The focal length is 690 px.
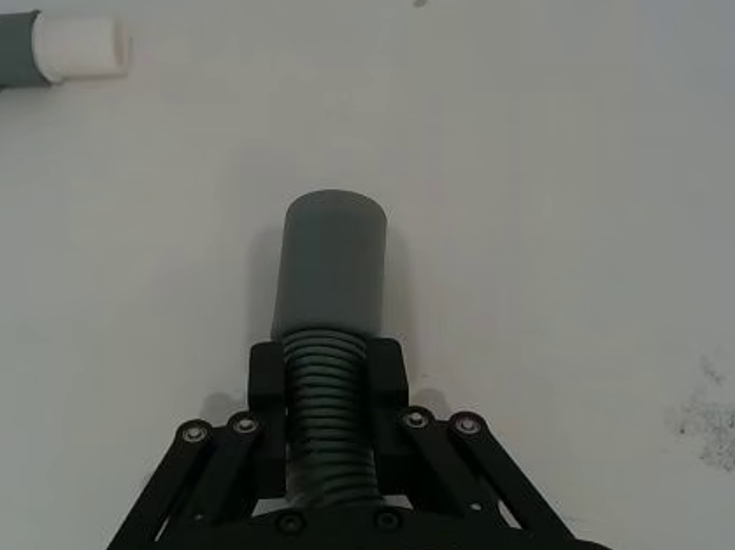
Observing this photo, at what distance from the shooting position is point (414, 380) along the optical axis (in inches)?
7.02

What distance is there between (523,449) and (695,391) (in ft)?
0.149

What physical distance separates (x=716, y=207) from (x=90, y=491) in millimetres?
185

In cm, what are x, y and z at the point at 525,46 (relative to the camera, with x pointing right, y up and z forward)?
(5.1, 7.5, 23.2)

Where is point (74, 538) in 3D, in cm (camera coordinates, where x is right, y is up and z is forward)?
(-7.1, -6.5, 16.0)

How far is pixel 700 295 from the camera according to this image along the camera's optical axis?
18.9cm

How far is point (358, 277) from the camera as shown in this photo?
0.580 feet

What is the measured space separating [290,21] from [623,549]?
7.50 inches

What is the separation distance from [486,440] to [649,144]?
11.3 centimetres

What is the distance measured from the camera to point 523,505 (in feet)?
0.438

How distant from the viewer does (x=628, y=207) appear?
202 millimetres

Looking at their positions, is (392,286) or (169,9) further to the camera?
(169,9)

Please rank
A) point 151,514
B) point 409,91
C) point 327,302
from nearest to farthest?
point 151,514, point 327,302, point 409,91

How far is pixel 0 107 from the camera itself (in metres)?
0.226

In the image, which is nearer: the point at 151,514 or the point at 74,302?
the point at 151,514

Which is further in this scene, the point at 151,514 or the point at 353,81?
the point at 353,81

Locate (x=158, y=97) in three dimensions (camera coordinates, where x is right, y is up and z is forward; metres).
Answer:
(-0.070, 0.060, 0.226)

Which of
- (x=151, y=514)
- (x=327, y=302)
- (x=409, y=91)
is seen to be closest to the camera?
(x=151, y=514)

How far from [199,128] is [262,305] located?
0.224ft

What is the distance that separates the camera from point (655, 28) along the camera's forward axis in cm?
23.4

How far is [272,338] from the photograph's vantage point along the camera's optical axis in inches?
6.84

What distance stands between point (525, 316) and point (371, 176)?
6.2cm

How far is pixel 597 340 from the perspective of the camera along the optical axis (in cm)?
18.3
